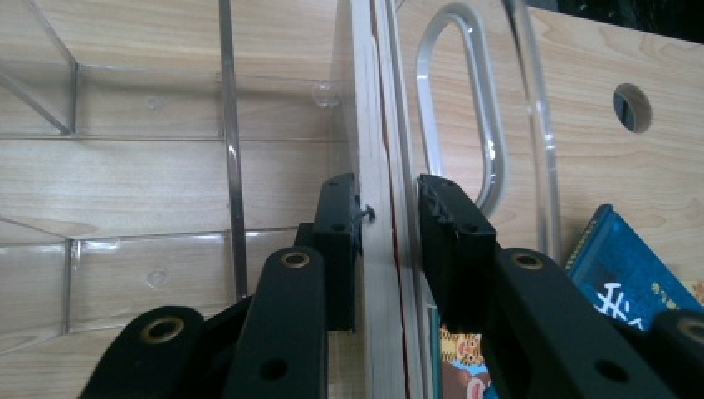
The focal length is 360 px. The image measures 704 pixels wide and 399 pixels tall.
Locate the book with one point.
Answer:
(377, 250)

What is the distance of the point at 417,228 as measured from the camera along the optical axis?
97 mm

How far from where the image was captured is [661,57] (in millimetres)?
362

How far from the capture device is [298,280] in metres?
0.069

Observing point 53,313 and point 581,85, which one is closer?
point 53,313

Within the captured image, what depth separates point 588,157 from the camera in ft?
1.009

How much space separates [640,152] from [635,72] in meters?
0.082

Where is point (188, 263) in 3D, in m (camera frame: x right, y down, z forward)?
(-0.091, 0.036, 0.201)

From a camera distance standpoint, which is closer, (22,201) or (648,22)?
(22,201)

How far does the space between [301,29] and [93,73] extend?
129 mm

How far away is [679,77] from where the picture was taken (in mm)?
366

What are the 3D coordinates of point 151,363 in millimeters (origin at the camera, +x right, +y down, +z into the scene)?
(-29, 24, 52)

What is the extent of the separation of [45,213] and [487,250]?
0.216m

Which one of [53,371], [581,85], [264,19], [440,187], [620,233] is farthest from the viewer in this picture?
[581,85]

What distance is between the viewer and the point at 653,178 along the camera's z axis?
32.8 centimetres

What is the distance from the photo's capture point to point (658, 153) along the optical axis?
33.6 centimetres

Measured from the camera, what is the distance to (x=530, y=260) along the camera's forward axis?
0.076m

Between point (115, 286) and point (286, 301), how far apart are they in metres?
0.171
